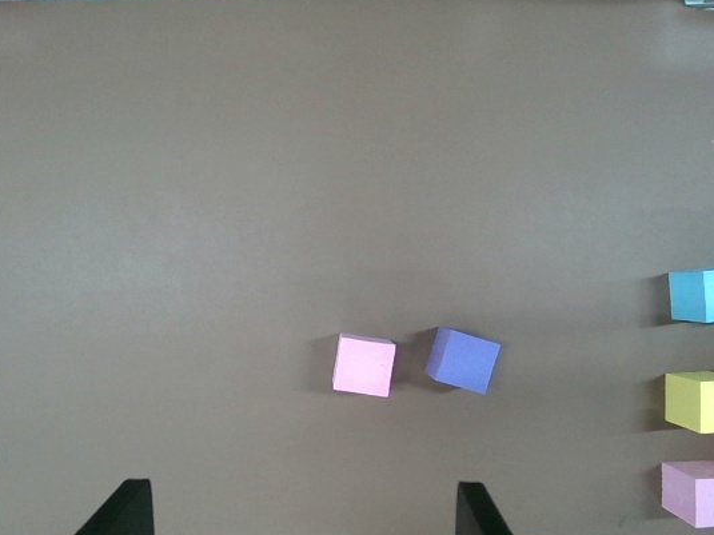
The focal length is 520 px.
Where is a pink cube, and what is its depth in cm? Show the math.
Pixel: (366, 358)
Endpoints: (336, 361), (391, 369)
Apparent size = √((391 − 336)² + (369 − 361)²) = 56 px
True size ≈ 6.2 cm
Distance from the camera = focal length × true size / apparent size = 520 × 6.2 / 56 = 57.6 cm
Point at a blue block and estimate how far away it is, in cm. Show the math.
Pixel: (461, 360)
Endpoints: (432, 351), (493, 370)
Apparent size = √((493 − 432)² + (370 − 351)²) = 64 px
True size ≈ 7.2 cm
Distance from the camera = focal length × true size / apparent size = 520 × 7.2 / 64 = 58.5 cm
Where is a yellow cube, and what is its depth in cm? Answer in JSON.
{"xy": [703, 400], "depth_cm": 59.6}
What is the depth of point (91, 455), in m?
0.633
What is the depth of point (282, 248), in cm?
63.1
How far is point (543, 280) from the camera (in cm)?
64.9
